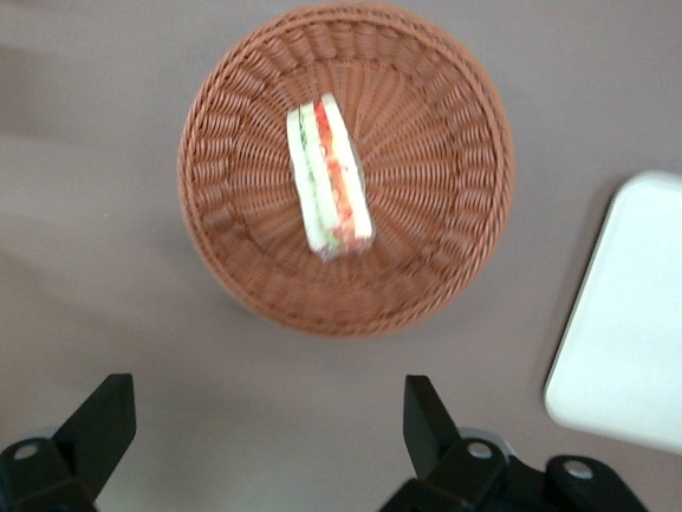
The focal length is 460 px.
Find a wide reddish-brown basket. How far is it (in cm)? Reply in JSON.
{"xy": [434, 122], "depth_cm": 42.5}
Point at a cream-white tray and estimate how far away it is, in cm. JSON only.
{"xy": [629, 312], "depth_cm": 46.1}
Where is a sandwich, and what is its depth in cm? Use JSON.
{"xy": [330, 175], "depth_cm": 36.0}
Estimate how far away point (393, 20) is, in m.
0.373
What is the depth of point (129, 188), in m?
0.470
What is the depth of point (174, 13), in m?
0.436
